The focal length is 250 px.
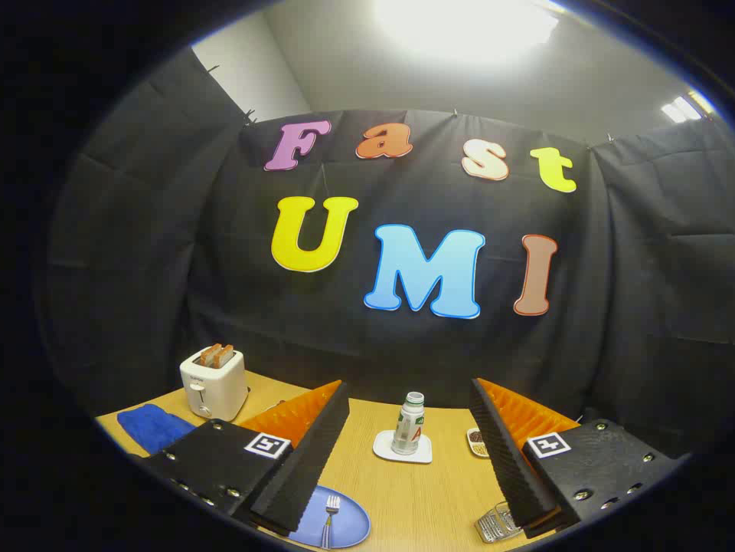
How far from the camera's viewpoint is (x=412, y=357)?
0.705m

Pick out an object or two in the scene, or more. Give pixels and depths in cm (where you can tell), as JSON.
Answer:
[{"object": "silver fork", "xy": [331, 509]}, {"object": "wire cutlery holder", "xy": [498, 524]}, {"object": "white coaster", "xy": [422, 456], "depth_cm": 41.9}, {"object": "white toaster", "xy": [213, 381], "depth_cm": 44.7}, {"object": "blue cloth", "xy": [154, 426]}, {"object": "little dish", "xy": [478, 442]}]

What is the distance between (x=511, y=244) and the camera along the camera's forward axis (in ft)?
2.162

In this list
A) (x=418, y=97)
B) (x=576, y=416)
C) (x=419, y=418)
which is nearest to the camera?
(x=419, y=418)

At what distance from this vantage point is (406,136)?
0.749 meters

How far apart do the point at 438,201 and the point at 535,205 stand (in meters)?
0.325

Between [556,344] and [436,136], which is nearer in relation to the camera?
[556,344]

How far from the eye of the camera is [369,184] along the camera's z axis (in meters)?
0.762

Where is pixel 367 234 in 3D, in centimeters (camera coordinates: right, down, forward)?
(-0.4, -14.2, 75.2)

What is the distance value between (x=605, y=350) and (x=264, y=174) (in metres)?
1.469

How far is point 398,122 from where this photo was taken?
2.491 ft

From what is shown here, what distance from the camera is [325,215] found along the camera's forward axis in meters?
0.787

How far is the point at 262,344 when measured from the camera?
2.679 ft

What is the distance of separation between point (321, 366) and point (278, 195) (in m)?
0.689

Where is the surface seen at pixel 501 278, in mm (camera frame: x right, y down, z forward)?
(388, 6, 661)

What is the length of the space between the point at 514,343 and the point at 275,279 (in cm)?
80.6

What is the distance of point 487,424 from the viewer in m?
0.093
